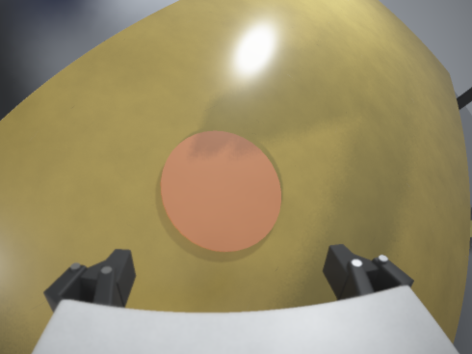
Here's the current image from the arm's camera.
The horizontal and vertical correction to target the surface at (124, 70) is 9.3 centimeters left and 9.5 centimeters up.
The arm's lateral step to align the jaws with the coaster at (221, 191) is 0.2 centimeters left.
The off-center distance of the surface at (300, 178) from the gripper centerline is 7.5 centimeters right.
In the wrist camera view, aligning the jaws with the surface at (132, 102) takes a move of 8.0 centimeters left and 6.5 centimeters up.
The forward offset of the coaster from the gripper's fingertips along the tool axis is 9.4 centimeters.
